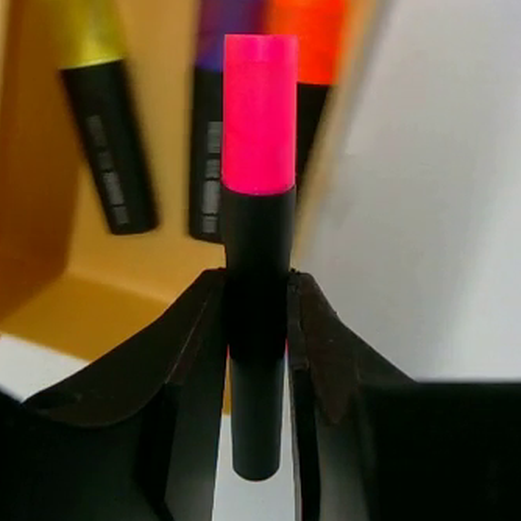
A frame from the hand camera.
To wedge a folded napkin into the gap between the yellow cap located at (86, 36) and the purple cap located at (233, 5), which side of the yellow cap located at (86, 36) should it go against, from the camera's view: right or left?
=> right
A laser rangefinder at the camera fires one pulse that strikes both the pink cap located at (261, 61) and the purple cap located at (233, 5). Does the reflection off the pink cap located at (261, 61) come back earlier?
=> yes
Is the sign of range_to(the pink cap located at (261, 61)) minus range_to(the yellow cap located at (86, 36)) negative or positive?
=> negative
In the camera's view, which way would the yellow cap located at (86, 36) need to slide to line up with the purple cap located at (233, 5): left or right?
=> right
